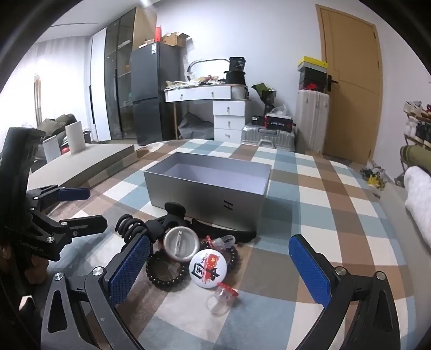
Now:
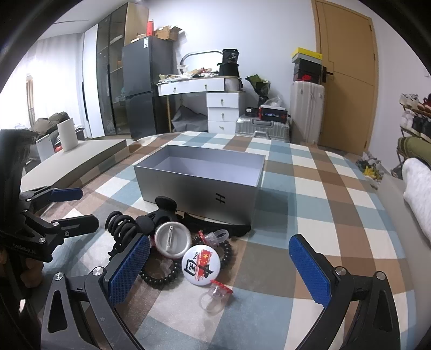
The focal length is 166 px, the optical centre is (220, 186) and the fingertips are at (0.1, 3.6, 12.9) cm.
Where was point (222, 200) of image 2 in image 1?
[229, 207]
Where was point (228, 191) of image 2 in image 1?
[236, 199]
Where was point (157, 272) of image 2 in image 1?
[165, 274]
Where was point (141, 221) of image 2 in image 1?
[150, 225]
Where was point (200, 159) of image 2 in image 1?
[208, 167]
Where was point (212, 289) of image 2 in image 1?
[219, 291]
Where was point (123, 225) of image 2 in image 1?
[134, 228]
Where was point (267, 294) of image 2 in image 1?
[271, 298]
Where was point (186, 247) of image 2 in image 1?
[194, 251]
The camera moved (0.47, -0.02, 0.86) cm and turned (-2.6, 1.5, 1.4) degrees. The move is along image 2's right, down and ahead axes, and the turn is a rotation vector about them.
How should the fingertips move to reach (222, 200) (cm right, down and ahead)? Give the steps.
Match in image 1: (229, 207)
Lens distortion: small
Without the rotation = (229, 207) rotated by (2.6, -1.5, -1.4) degrees = (225, 199)
Parallax in x = 225 - 222 = 3 px, too small to triangulate
Estimated depth ≈ 19.9 cm
Right of the camera = (x - centre x) × depth / focal length = (222 - 220) × 19.9 / 166 = 0.2 cm
Down from the camera = (y - centre y) × depth / focal length = (200 - 186) × 19.9 / 166 = 1.7 cm
Offset = (right, down, depth) - fingertips = (0.2, 1.7, 19.9) - (0.1, 3.6, 12.9) = (0.1, -1.9, 7.0) cm
Would closing now pinch that exact spot? no
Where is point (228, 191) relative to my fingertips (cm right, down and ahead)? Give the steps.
Match in image 1: (236, 199)
Lens distortion: small
Without the rotation = (236, 199) rotated by (2.6, -1.5, -1.4) degrees = (232, 191)
Parallax in x = 232 - 228 = 4 px, too small to triangulate
Estimated depth ≈ 19.0 cm
Right of the camera = (x - centre x) × depth / focal length = (228 - 220) × 19.0 / 166 = 0.9 cm
Down from the camera = (y - centre y) × depth / focal length = (191 - 186) × 19.0 / 166 = 0.6 cm
Offset = (right, down, depth) - fingertips = (0.9, 0.6, 19.0) - (0.1, 3.6, 12.9) = (0.8, -3.0, 6.1) cm
Would closing now pinch that exact spot? no
